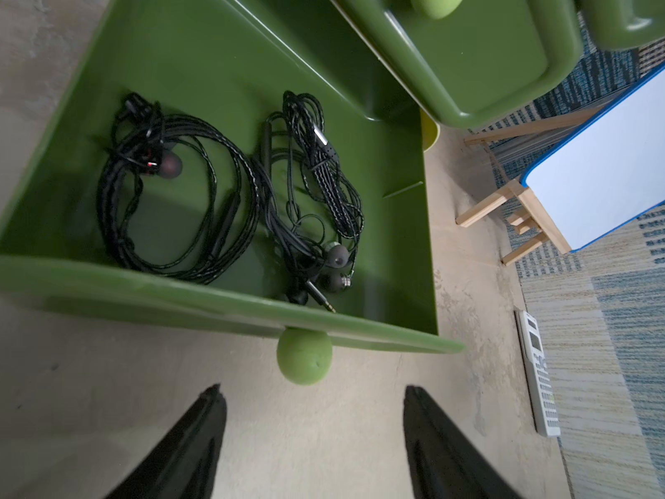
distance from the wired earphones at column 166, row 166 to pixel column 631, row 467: 76 centimeters
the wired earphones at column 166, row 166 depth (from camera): 12 centimeters
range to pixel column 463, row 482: 7 centimeters
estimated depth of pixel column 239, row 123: 15 centimeters
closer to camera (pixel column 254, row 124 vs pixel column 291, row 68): pixel column 254, row 124
